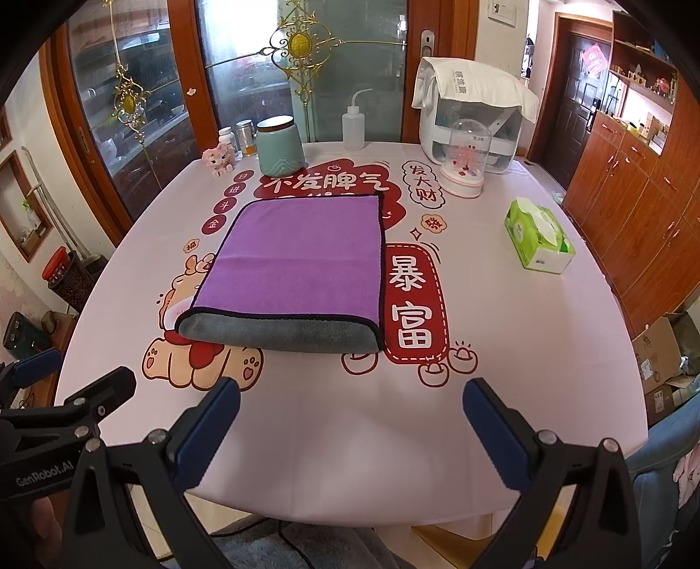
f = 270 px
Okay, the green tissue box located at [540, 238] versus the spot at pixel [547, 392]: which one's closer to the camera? the spot at pixel [547, 392]
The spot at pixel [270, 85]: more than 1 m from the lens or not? nope
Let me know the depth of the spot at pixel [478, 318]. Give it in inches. 13.9 in
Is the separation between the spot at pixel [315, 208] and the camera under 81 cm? yep
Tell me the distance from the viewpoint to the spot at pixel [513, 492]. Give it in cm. 21.3 cm
